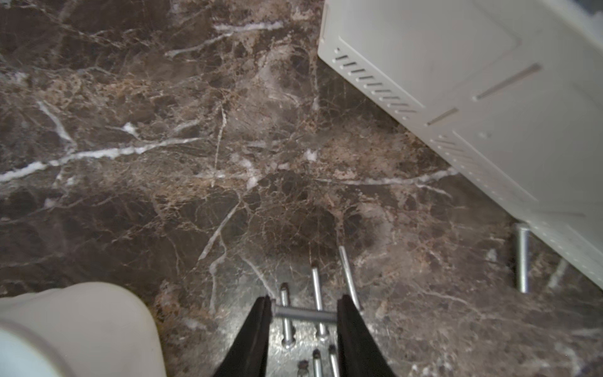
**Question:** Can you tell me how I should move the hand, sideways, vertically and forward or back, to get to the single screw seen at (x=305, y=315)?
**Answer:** 0.1in to the right, 1.8in down, 1.1in forward

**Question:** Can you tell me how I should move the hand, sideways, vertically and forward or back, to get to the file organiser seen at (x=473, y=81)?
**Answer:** 2.8in to the right, 3.4in up, 1.4in forward

